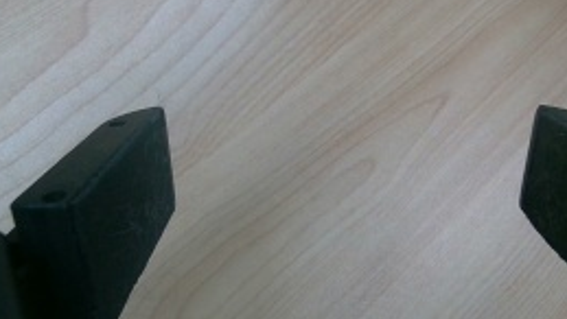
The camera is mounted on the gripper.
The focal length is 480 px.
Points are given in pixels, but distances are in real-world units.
dist the point at x=33, y=296 to the point at x=259, y=173 ... 5.0 in
depth reading for the point at x=33, y=296 ... 3.0 in
foreground pick, the point at x=377, y=311 vs the point at x=511, y=66 ... The point at x=377, y=311
distance from camera to the point at x=259, y=173 ... 7.8 in
distance from camera to the point at x=246, y=60 ... 8.2 in
the point at x=550, y=12 z-depth ... 9.2 in
